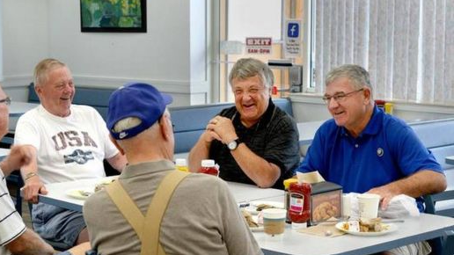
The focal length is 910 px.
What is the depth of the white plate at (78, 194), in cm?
414.5
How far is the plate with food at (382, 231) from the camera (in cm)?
337.5
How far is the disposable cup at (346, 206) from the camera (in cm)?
368.4
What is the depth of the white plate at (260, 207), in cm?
378.3
